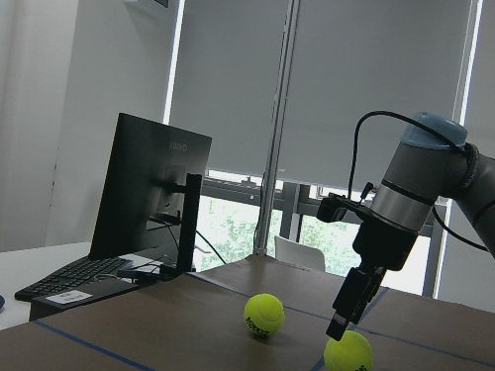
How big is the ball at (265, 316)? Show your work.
Real size ≈ 6.7 cm
Edge pixels: (249, 299), (278, 329)
Apparent size = √((278 − 249)² + (329 − 299)²) = 42 px
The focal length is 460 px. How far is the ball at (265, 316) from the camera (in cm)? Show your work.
Distance = focal length × real size ÷ apparent size = 460 × 6.7 ÷ 42 = 73.4 cm
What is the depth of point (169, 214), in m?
1.212
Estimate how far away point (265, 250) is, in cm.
138.0
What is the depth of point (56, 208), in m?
2.145
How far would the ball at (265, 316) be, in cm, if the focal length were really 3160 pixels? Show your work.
Distance = focal length × real size ÷ apparent size = 3160 × 6.7 ÷ 42 = 504.1 cm
